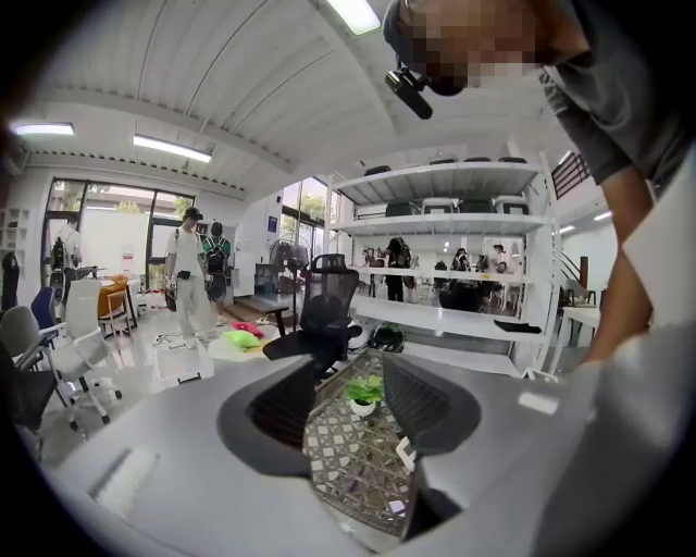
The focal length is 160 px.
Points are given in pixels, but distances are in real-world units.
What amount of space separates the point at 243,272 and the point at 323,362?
3.436m

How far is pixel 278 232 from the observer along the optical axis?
4.667m

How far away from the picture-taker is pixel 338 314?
4.175ft

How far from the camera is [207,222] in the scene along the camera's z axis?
271.8 cm

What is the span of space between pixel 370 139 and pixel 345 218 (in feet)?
18.375

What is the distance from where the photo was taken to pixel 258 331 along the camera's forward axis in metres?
1.644

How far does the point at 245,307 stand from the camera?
311.4 cm

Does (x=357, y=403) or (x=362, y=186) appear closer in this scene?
(x=357, y=403)

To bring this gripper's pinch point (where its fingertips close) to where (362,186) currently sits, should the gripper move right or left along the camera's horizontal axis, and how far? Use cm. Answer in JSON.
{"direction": "right", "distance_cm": 12.3}

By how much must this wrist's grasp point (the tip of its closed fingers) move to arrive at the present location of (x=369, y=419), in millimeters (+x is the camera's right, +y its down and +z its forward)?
(43, 322, 237)

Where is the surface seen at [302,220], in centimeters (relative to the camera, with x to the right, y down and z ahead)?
(-174.0, -208.8, 579.2)

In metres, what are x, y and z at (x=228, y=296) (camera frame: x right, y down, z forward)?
(-2.708, 0.454, 3.176)

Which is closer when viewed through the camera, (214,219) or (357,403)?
(357,403)

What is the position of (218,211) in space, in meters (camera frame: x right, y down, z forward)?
(-3.076, -1.516, 3.075)

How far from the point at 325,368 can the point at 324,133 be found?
2.722 meters

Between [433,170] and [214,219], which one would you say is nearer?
[433,170]

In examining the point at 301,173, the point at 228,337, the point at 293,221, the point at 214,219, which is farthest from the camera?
the point at 293,221

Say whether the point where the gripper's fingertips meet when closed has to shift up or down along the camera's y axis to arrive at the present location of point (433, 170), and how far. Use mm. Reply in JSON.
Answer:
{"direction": "up", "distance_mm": 895}

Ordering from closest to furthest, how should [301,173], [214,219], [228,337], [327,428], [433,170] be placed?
[327,428] < [433,170] < [228,337] < [301,173] < [214,219]

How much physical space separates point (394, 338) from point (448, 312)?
23.08 inches

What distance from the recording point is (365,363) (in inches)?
24.35

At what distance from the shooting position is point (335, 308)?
130.0cm

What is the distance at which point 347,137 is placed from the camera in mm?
1925

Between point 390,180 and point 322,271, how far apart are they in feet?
3.433

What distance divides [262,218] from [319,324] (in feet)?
13.533

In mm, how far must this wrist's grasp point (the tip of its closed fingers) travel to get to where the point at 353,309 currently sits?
1404

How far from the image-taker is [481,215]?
3.018 ft
